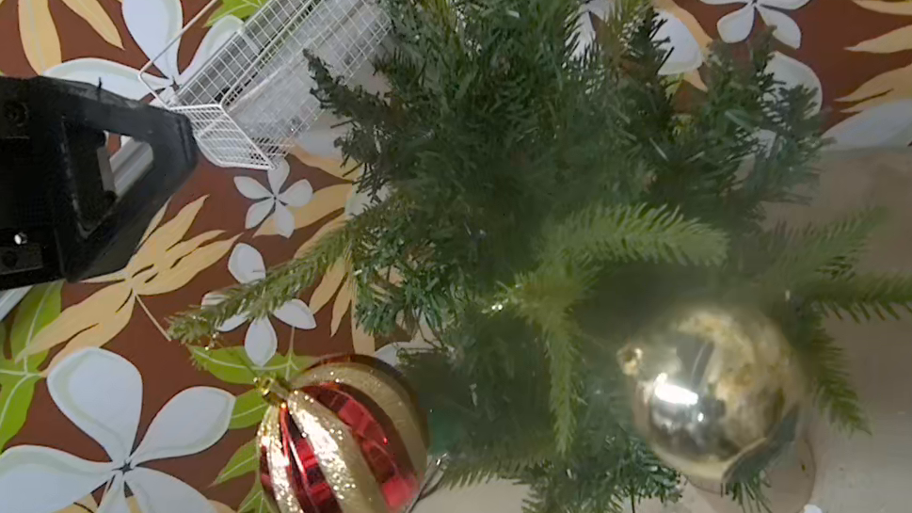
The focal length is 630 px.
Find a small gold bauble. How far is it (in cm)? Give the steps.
Location: (712, 369)
Endpoints: (666, 316), (768, 463)
Apparent span = sqrt((768 - 666)^2 + (463 - 316)^2) = 179 px
True span: about 7.1 cm
Distance from the camera = focal length * true span / apparent span = 630 * 7.1 / 179 = 25.0 cm
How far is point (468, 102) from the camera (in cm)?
25.9
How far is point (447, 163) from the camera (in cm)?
28.6
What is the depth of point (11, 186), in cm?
21.5
